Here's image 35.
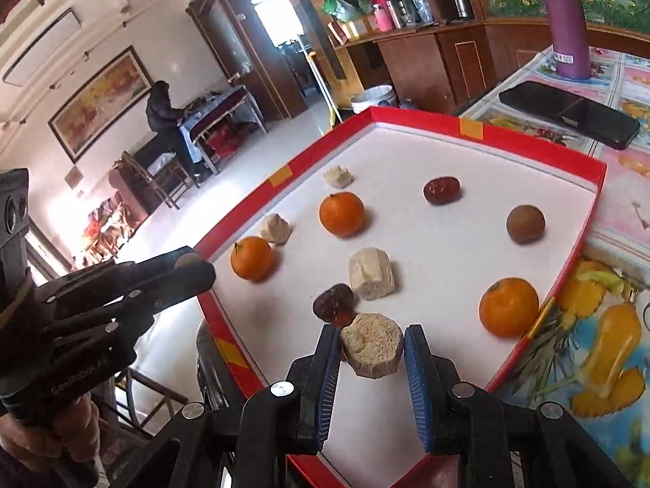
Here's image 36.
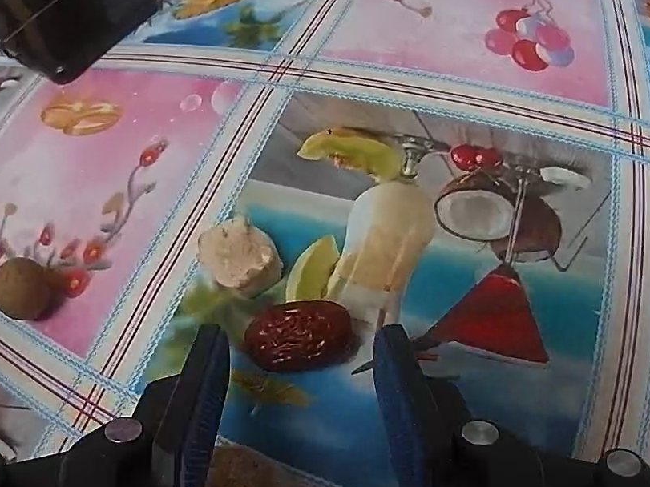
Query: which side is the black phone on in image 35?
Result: right
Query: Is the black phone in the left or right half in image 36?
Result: left
